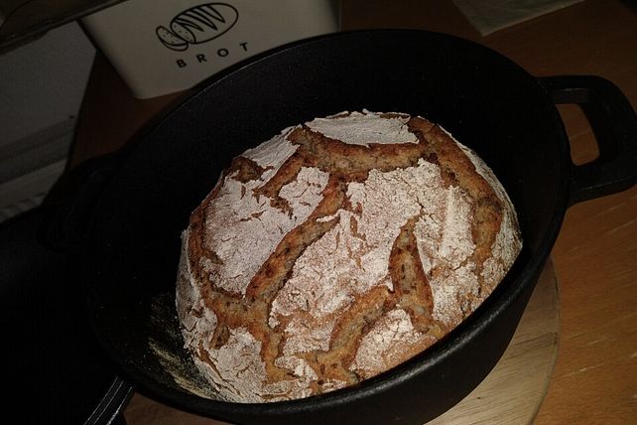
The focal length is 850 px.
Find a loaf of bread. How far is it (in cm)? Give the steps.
Position in the image: (337, 253)
Endpoints: (183, 334), (492, 173)
Apparent size = sqrt((492 - 183)^2 + (334 - 173)^2) = 348 px
Real size ≈ 17.8 cm
Depth = focal length * real size / apparent size = 850 * 17.8 / 348 = 43.5 cm
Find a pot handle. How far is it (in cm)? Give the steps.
Position in the image: (74, 204)
Endpoints: (49, 248), (103, 155)
Apparent size = sqrt((103 - 49)^2 + (248 - 155)^2) = 108 px
Real size ≈ 6.3 cm
Depth = focal length * real size / apparent size = 850 * 6.3 / 108 = 49.6 cm
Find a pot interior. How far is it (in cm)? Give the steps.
Position in the image: (277, 106)
Endpoints: (86, 265), (531, 78)
Apparent size = sqrt((531 - 86)^2 + (265 - 78)^2) = 483 px
Real size ≈ 27.4 cm
Depth = focal length * real size / apparent size = 850 * 27.4 / 483 = 48.2 cm
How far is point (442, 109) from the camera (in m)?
0.500
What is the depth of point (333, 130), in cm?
47.6
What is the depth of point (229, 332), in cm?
43.1
